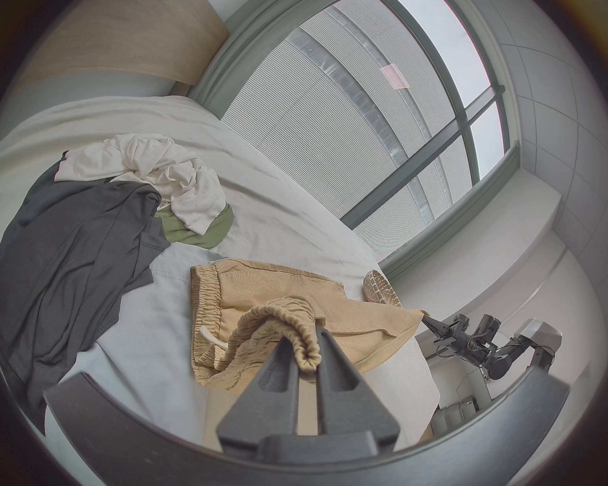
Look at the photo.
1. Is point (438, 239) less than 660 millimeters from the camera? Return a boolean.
false
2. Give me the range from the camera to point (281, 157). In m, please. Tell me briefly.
Relative to the camera, point (281, 157) sits at a depth of 1.090 meters.
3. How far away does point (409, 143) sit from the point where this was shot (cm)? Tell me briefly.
In camera coordinates, point (409, 143) has a depth of 111.4 centimeters.
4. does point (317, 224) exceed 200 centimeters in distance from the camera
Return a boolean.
false
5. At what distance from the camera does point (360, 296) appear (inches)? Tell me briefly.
In this image, the depth of point (360, 296) is roughly 24.3 inches.
